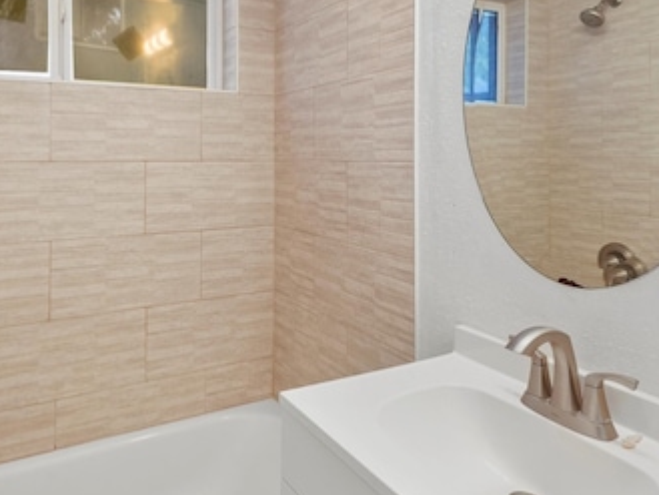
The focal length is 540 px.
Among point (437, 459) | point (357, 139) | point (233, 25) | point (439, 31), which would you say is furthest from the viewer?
point (233, 25)

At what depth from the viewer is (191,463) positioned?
205cm

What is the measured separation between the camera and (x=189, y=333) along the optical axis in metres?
2.05

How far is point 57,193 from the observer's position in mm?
1708

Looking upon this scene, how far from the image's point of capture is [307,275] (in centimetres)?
201

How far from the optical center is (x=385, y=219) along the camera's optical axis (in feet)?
5.34

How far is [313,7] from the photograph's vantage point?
1.83 metres

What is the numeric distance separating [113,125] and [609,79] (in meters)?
1.47

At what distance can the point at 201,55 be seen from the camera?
6.80 feet

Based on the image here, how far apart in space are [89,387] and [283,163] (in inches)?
42.0

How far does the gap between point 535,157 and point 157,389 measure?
153 cm

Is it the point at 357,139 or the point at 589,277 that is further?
the point at 357,139

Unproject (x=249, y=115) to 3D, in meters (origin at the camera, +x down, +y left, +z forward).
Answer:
(-0.52, 0.32, 2.05)

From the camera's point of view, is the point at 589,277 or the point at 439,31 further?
the point at 439,31

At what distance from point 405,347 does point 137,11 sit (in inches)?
60.7

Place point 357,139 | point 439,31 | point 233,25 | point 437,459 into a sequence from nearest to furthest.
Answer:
point 437,459 < point 439,31 < point 357,139 < point 233,25

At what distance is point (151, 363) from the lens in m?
1.99

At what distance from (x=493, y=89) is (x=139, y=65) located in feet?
4.30

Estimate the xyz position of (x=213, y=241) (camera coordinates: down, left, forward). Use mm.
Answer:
(-29, 454, 2047)

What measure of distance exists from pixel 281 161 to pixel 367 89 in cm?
57

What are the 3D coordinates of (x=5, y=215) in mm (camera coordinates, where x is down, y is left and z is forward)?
(-103, 1042, 1631)

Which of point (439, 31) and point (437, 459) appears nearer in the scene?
point (437, 459)

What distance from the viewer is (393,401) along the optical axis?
3.91ft
